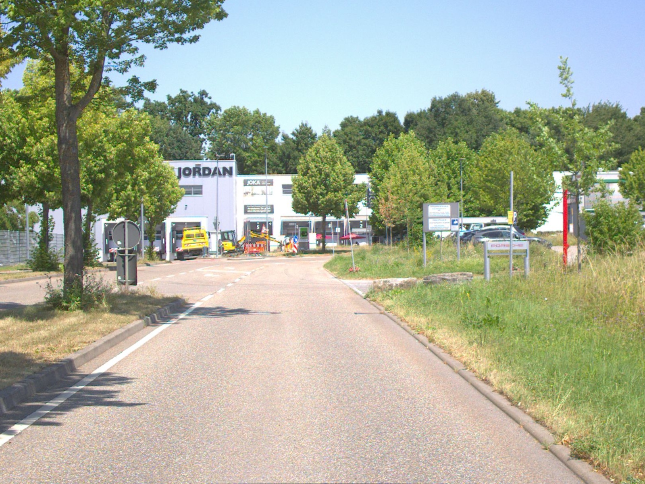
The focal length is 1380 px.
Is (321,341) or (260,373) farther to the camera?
(321,341)

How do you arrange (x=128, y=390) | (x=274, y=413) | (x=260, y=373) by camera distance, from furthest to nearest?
(x=260, y=373) > (x=128, y=390) > (x=274, y=413)

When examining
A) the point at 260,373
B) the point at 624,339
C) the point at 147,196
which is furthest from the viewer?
the point at 147,196

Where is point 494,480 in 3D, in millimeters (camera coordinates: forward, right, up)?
(8321, 1032, -1425)

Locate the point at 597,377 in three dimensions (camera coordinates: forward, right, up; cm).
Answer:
(1178, 234, -115)

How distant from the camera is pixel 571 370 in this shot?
1201 cm

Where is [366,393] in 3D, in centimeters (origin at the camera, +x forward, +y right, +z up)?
(1277, 41, -139)

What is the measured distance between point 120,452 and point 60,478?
0.92 metres

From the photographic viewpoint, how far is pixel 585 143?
2772 cm

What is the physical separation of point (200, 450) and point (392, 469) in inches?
57.3

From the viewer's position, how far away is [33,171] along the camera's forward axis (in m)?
53.3

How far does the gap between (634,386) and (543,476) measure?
9.82 ft

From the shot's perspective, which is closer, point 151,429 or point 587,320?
point 151,429

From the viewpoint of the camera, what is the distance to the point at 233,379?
1383 cm

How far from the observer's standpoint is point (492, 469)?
8.68 m

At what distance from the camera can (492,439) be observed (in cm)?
983

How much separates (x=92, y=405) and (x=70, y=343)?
16.7ft

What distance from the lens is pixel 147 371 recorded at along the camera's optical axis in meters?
14.7

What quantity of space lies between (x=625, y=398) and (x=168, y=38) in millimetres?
12509

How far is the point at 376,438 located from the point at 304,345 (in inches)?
315

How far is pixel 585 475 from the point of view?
836 cm

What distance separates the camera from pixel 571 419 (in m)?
10.1

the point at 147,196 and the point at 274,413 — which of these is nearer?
the point at 274,413
